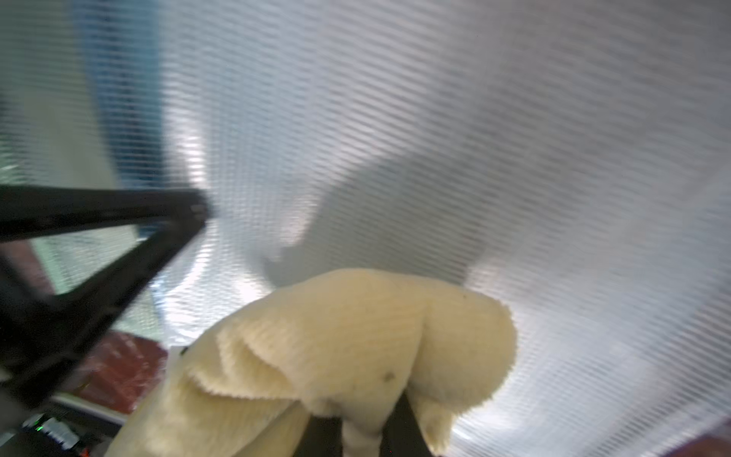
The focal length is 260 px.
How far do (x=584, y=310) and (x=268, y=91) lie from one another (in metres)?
0.143

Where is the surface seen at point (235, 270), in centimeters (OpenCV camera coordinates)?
(-6.4, 2.2, 13.3)

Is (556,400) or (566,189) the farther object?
(556,400)

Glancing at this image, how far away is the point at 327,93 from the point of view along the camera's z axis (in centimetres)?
8.9

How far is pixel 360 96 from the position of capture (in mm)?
87

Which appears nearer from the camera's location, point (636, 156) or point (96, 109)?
point (636, 156)

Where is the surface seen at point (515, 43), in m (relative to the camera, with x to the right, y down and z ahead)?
(0.045, -0.049, 0.073)

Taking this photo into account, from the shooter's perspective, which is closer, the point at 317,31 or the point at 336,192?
the point at 317,31

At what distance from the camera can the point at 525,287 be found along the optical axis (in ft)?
0.335

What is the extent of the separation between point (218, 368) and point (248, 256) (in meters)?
0.057

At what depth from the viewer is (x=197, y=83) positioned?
0.098 m

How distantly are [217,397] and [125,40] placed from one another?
12.7cm

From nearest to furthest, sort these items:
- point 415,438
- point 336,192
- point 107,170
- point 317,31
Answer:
point 415,438, point 317,31, point 336,192, point 107,170

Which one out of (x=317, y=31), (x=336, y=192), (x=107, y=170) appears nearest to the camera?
(x=317, y=31)

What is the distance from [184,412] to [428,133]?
11.5cm

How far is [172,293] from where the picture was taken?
0.501 feet

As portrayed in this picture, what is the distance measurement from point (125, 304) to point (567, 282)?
0.168 metres

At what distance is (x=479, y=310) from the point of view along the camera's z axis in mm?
81

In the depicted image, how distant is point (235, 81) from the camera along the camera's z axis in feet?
0.309

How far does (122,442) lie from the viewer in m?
0.088

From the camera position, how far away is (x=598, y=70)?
0.072 metres

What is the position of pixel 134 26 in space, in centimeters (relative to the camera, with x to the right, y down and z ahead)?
(-8.4, -6.9, 9.6)

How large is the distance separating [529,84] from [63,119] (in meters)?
0.195
